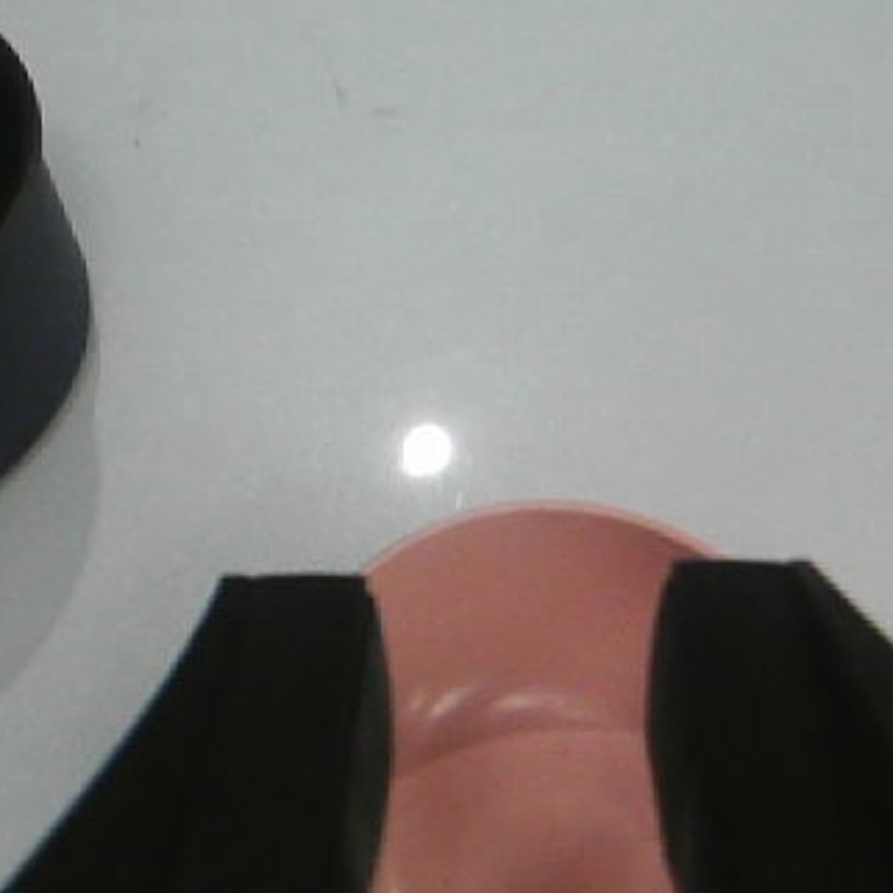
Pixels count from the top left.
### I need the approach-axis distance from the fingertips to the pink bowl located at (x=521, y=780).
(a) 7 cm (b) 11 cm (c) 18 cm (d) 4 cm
c

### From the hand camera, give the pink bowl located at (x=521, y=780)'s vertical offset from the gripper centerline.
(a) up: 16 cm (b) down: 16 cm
b

